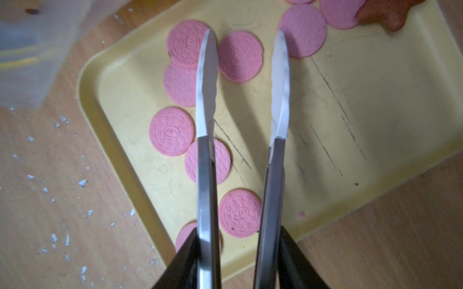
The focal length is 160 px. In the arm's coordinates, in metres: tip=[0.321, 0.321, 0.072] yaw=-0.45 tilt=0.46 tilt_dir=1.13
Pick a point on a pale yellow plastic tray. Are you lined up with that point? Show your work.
Pale yellow plastic tray: pixel (377, 123)
Going straight down, the gripper lands at: (235, 200)
Offset right in the picture ~ 0.129 m
Offset up in the picture ~ 0.068 m
Picture right, in the arm's axes = (cos(yaw), sin(yaw)) = (cos(-0.45), sin(-0.45)) = (0.900, -0.435)
Picture up, in the arm's axes = (-sin(yaw), cos(yaw)) = (0.435, 0.900)
Move = offset right * picture right + offset up * picture up = 0.129 * (0.900, -0.435) + 0.068 * (0.435, 0.900) = (0.146, 0.005) m
Target = tip + move = (0.321, 0.321) + (0.146, 0.005) = (0.467, 0.326) m
Length of the move = sqrt(0.146**2 + 0.005**2) = 0.146 m
Lined up (within 0.02 m)? 0.146 >= 0.02, so no
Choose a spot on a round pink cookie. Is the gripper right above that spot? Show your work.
Round pink cookie: pixel (240, 51)
Going straight down, the gripper lands at: (235, 200)
Offset right in the picture ~ 0.003 m
Offset up in the picture ~ 0.128 m
Picture right, in the arm's axes = (cos(yaw), sin(yaw)) = (cos(-0.45), sin(-0.45)) = (0.900, -0.435)
Picture up, in the arm's axes = (-sin(yaw), cos(yaw)) = (0.435, 0.900)
Move = offset right * picture right + offset up * picture up = 0.003 * (0.900, -0.435) + 0.128 * (0.435, 0.900) = (0.058, 0.114) m
Target = tip + move = (0.321, 0.321) + (0.058, 0.114) = (0.379, 0.435) m
Length of the move = sqrt(0.058**2 + 0.114**2) = 0.128 m
Lined up (within 0.02 m)? 0.128 >= 0.02, so no
